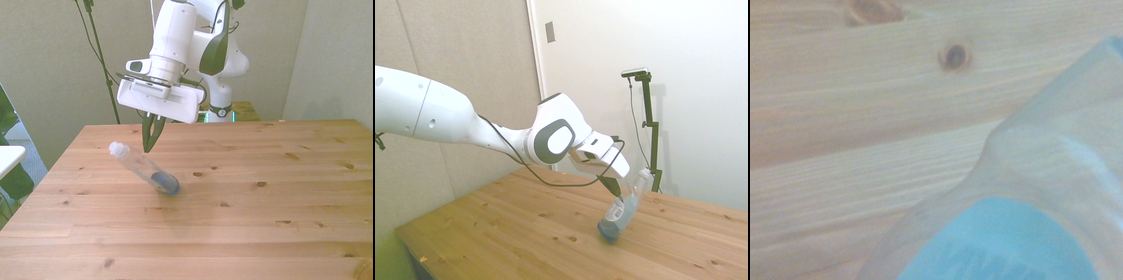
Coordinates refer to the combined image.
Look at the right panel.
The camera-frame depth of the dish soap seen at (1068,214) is 31.8 cm.
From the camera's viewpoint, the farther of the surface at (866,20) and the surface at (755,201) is the surface at (866,20).
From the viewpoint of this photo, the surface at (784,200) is 31.2 cm away.
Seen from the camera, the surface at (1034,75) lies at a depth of 37.9 cm.
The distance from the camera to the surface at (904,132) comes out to 34.3 cm.
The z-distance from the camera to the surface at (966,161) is 34.1 cm.
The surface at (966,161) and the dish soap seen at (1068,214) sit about 6.3 cm from each other.
